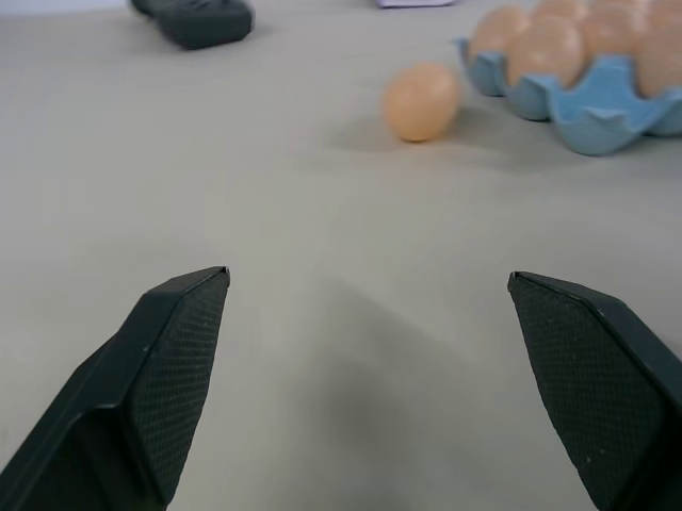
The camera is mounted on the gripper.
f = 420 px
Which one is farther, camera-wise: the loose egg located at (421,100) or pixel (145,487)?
The loose egg located at (421,100)
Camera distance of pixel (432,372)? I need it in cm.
12.3 cm
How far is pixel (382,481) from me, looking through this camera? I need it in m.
0.099 m
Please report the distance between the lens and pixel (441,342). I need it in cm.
13.2 cm
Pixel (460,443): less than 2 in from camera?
No
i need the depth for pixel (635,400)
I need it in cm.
6.2 cm
